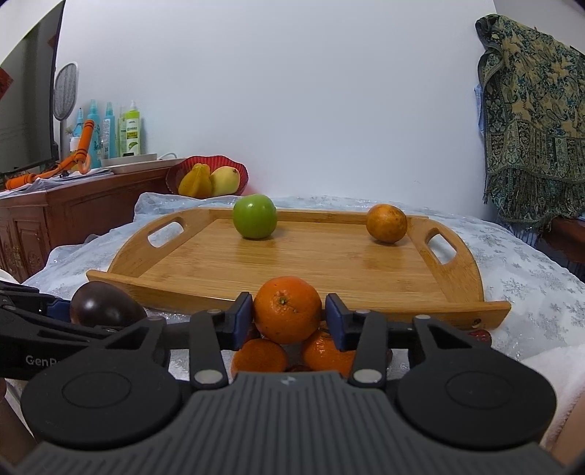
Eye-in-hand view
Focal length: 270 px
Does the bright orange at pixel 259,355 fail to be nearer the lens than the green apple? No
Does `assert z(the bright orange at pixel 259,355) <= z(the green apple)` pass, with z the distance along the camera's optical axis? Yes
